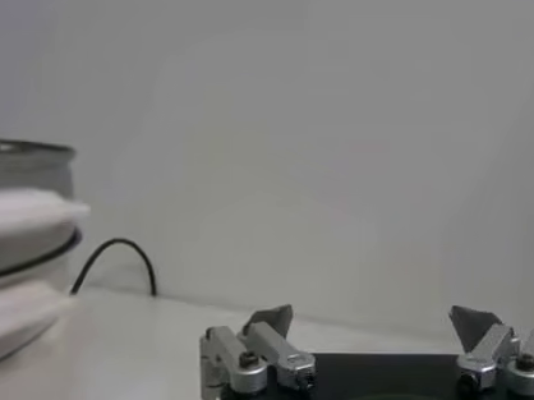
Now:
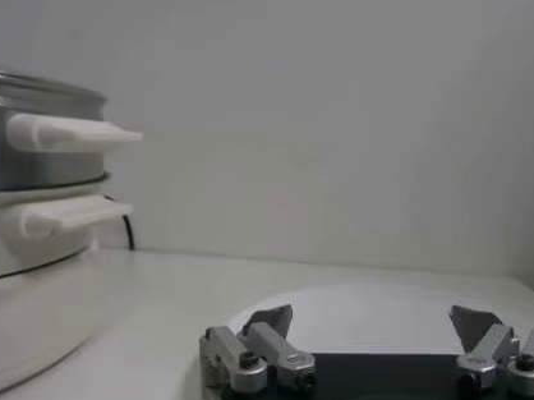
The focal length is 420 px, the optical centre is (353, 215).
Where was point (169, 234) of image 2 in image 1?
[193, 281]
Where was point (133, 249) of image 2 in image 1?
[154, 295]
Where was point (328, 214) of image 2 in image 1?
[371, 269]
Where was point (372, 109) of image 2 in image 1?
[428, 144]
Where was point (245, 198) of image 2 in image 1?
[275, 246]
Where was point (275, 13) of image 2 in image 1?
[313, 31]
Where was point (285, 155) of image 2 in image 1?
[321, 197]
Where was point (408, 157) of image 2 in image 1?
[472, 204]
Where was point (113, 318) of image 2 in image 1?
out of view
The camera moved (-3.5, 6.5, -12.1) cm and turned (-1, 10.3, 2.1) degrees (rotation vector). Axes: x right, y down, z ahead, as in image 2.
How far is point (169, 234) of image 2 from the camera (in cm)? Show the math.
In image 1: (193, 281)
Lens distortion: small
With the camera's turn undone = (193, 281) rotated by (1, -10.3, -2.1) degrees = (102, 287)
Shift in x = 102 − 169 = -67 px
Pixels from centre = 102 − 353 = -251 px
Depth = (focal length × move right − pixels from centre × move ahead) / shift = (420 × (-3.5) − (-251) × (-12.1)) / (-67) = (-1470 − 3037.1) / (-67) = -4507.1 / (-67) = 67.3 cm
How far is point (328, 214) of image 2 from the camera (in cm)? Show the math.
In image 1: (371, 269)
Lens distortion: small
With the camera's turn undone = (371, 269) rotated by (1, -10.3, -2.1) degrees = (297, 263)
Shift in y = 263 − 214 = 49 px
Pixels from centre = 263 − 215 = 48 px
Depth = (focal length × move down − pixels from centre × move ahead) / shift = (420 × 6.5 − 48 × (-12.1)) / 49 = (2730 − (-580.8)) / 49 = 3310.8 / 49 = 67.6 cm
